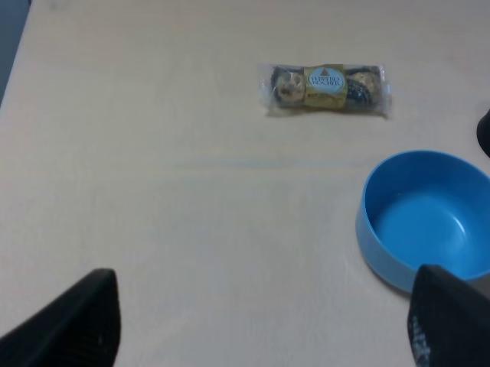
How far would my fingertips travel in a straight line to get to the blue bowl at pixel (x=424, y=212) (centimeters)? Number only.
30.9
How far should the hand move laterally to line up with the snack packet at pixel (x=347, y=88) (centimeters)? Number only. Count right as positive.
9.0
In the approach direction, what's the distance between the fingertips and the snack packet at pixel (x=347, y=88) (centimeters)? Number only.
33.0
